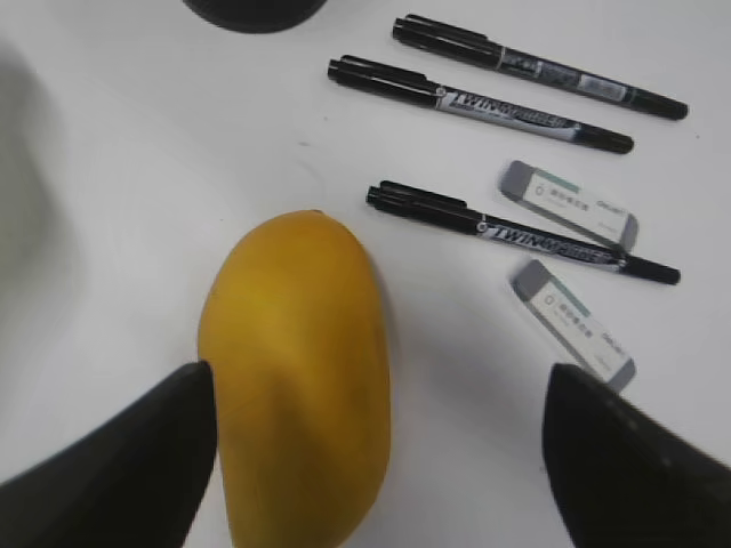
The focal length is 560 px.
[request] Scanning this image left to right, as in English, would you reach the pen holder @ (242, 16) after or before the centre?
[reply] before
[request] Which side of the pen holder @ (242, 16) do I nudge, right or left, so it ends up closer to the middle of the image?
[reply] left
